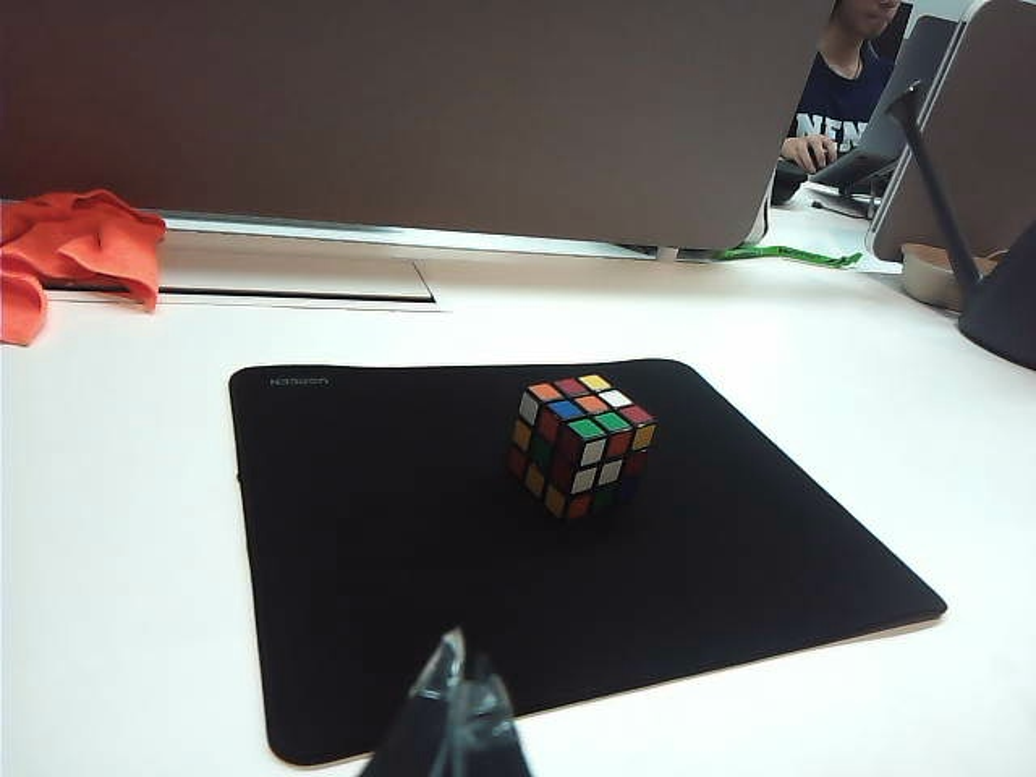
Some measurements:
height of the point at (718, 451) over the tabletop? 0 mm
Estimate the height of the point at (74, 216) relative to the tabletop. 30 mm
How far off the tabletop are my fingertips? 184 mm
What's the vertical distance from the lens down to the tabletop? 264 mm
